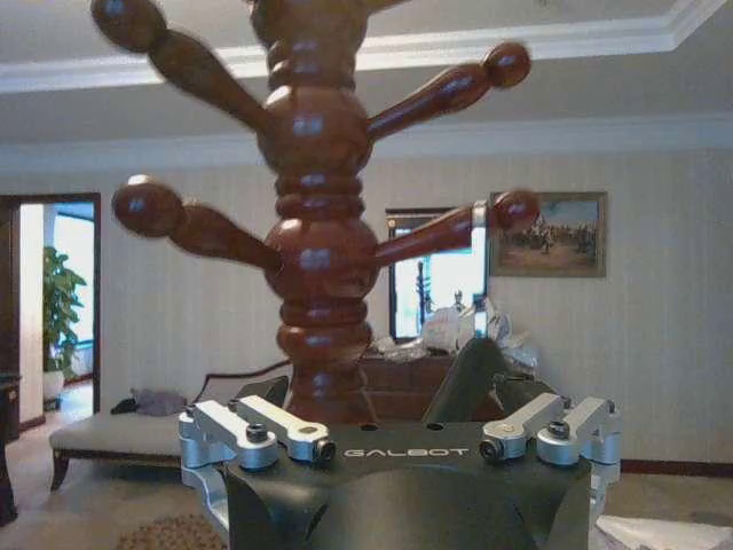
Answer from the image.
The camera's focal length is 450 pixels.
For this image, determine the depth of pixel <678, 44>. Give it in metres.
2.2 meters
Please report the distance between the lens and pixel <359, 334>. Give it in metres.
0.3 meters
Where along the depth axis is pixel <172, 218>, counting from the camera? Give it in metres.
0.2 meters
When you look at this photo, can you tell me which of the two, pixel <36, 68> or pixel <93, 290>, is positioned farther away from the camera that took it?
pixel <93, 290>
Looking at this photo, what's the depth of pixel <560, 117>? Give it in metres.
3.2 meters
